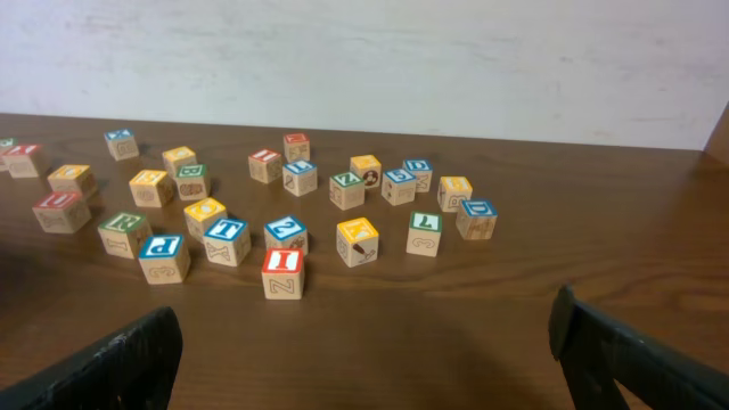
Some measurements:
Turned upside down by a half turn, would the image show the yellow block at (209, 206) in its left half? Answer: No
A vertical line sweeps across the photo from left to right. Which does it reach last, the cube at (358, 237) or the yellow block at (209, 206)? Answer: The cube
